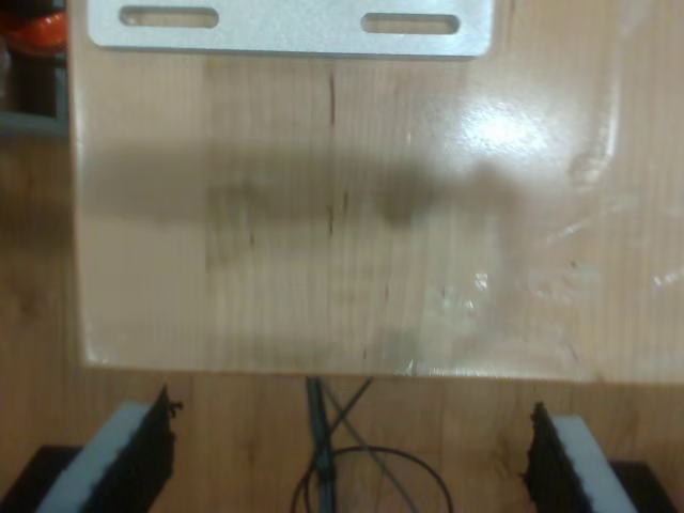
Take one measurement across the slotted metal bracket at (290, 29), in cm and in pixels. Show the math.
Actual size: about 12.9 cm
Edges: (88, 29), (492, 29)
Apparent size = 492 - 88 = 404 px
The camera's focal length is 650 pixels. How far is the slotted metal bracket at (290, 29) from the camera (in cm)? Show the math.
Depth = focal length * actual size / apparent size = 650 * 12.9 / 404 = 20.8 cm
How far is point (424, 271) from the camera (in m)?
0.228
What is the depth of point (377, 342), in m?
0.232
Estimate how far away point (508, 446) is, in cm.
106.6
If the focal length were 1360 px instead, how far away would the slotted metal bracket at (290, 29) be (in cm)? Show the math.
Depth = focal length * actual size / apparent size = 1360 * 12.9 / 404 = 43.4 cm
